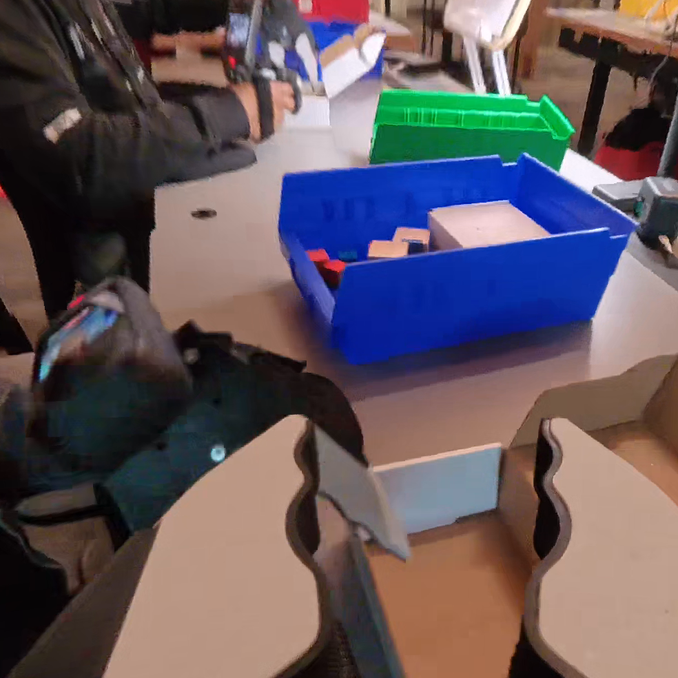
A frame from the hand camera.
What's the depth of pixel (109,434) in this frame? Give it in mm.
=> 164
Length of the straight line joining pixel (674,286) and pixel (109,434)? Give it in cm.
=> 64.8
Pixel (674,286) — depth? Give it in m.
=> 0.619
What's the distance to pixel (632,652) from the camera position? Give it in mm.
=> 59
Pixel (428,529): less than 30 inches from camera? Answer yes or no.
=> yes
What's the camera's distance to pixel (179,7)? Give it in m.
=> 1.217
